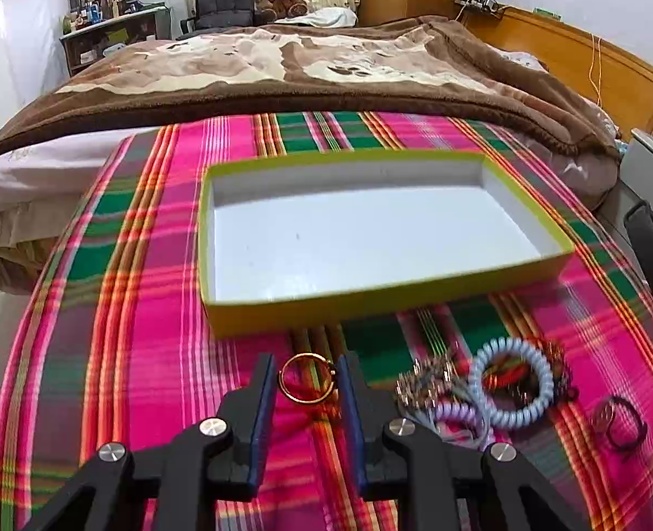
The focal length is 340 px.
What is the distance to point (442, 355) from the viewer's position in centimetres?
18.8

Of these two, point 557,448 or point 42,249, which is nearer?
point 557,448

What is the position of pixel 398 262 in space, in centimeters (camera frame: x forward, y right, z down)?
(23.8, 5.2, -0.2)

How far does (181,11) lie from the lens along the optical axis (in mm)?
1799

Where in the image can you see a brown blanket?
(289, 68)

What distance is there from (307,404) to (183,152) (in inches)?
11.97

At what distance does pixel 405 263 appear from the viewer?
0.238 m

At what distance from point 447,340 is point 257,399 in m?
0.143

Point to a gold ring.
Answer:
[305,384]

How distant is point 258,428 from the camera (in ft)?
0.258

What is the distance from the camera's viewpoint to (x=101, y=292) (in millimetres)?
197

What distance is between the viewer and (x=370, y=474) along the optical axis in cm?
6.6

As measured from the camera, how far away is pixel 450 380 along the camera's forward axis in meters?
0.173

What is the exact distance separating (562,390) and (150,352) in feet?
0.800

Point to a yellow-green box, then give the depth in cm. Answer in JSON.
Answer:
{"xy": [382, 301], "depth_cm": 19.2}

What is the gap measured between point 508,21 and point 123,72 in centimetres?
184.7

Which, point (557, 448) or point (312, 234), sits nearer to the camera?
point (557, 448)

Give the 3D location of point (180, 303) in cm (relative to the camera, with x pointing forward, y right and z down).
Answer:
(19.9, -9.3, 2.4)

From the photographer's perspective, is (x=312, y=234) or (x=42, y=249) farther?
(x=42, y=249)

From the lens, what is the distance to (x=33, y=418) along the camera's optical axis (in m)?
0.126
